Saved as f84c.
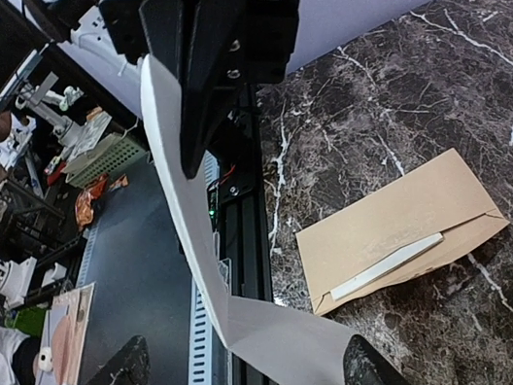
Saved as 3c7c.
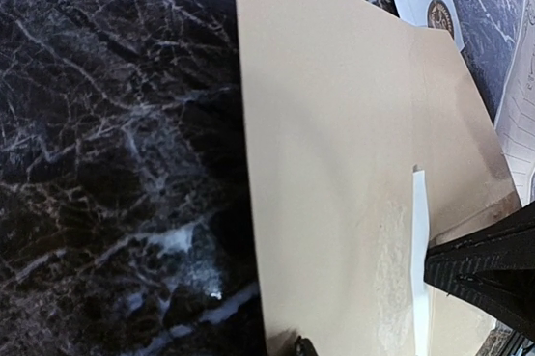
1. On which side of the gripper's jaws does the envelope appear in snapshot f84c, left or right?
Right
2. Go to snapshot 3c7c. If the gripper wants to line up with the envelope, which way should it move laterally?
Right
